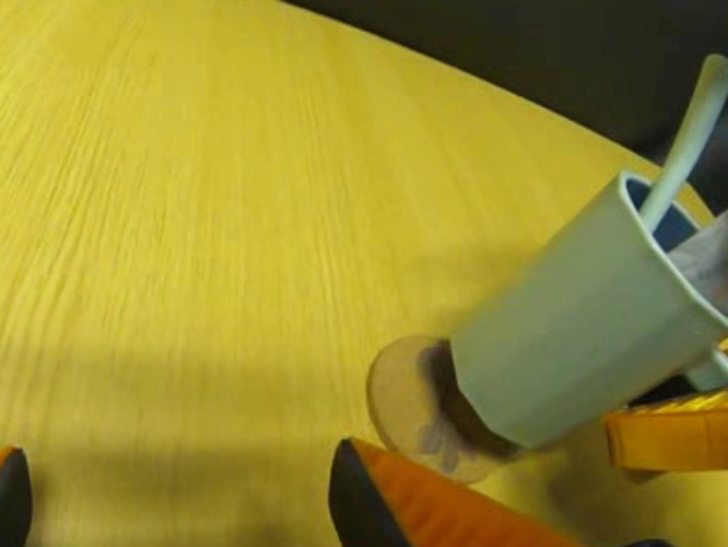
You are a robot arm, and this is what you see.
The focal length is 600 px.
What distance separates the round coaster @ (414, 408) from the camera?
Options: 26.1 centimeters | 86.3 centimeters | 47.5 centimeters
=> 26.1 centimeters
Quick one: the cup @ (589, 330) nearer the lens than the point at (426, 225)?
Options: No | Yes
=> Yes
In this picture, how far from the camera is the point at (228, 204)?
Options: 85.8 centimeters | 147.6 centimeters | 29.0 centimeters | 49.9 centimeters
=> 29.0 centimeters
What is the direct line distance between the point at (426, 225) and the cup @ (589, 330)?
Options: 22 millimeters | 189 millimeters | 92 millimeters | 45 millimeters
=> 189 millimeters
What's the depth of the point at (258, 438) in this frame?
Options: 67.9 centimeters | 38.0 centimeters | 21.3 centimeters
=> 21.3 centimeters
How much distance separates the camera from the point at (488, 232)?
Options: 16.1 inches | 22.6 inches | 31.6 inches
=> 16.1 inches
